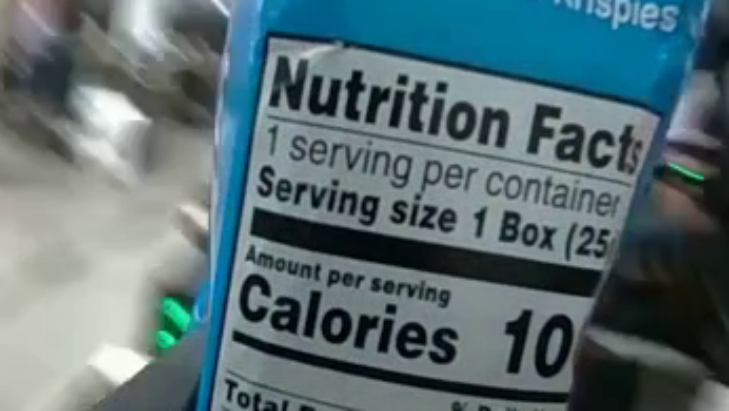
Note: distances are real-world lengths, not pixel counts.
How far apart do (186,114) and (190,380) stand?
5.204m

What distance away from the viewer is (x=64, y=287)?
10.655ft

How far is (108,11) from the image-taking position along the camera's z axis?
14.864ft

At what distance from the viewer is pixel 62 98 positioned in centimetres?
450.0

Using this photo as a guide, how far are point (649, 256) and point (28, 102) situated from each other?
4.719 m

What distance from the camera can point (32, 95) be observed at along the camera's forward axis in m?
4.362

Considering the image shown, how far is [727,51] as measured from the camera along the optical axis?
0.440 meters

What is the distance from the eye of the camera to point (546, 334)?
2.54 inches

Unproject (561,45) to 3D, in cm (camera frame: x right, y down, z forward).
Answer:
(1.6, -1.3, 6.2)

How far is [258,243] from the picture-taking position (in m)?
0.062

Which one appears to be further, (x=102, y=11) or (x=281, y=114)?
(x=102, y=11)

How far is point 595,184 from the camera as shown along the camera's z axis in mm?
64

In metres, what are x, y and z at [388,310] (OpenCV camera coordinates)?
(0.002, 0.009, 0.061)

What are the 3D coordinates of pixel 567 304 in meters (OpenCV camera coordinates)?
(0.018, 0.009, 0.065)

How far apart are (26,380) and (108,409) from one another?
265.9cm

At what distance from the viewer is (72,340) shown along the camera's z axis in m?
2.738

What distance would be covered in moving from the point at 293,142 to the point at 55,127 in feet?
16.315

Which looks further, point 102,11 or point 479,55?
point 102,11

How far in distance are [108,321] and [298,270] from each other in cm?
321.8
